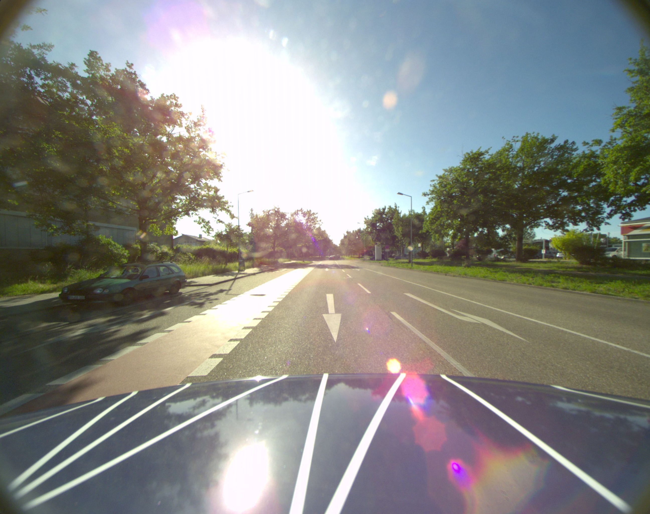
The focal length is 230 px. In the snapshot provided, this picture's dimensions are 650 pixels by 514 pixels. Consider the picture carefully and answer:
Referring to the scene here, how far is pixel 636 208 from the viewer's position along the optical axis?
14.0 meters

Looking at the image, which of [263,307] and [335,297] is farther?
[335,297]

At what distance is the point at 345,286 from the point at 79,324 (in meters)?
9.57

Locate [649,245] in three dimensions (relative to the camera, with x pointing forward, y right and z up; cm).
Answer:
(2249, 3182, 141)

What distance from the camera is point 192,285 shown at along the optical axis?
517 inches

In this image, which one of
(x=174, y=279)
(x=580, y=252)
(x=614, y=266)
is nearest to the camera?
(x=174, y=279)

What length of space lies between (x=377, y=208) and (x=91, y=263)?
1549 inches

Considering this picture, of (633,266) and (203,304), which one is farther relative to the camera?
(633,266)

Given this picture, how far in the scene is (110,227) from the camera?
21323 millimetres

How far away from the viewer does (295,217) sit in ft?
149

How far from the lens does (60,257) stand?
52.4ft

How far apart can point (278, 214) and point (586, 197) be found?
44.0 metres

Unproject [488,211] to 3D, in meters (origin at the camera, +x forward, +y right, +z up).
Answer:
(16.50, 11.70, 3.43)

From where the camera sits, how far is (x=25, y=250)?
15292 millimetres

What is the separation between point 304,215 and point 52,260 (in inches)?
1383

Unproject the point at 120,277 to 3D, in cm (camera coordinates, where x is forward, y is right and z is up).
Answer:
(916, -824, -73)

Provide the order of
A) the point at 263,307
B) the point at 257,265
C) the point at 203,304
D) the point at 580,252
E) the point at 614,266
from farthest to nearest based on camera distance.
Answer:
the point at 257,265 → the point at 580,252 → the point at 614,266 → the point at 203,304 → the point at 263,307

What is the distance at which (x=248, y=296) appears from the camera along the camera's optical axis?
9783mm

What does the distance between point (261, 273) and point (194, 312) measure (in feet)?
51.7

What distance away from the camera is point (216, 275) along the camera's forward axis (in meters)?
19.5

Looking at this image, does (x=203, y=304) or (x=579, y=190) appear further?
(x=579, y=190)

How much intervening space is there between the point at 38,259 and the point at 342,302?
1990cm

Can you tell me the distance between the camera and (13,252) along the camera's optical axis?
1469 cm
